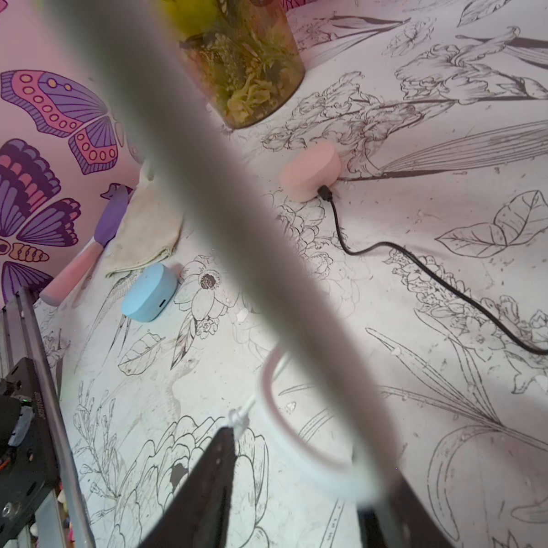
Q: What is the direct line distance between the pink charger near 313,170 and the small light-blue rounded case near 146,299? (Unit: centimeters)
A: 19.8 cm
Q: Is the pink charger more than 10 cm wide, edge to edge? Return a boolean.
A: false
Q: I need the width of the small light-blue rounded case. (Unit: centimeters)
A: 3.9 cm
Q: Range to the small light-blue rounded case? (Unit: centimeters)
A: 30.1 cm
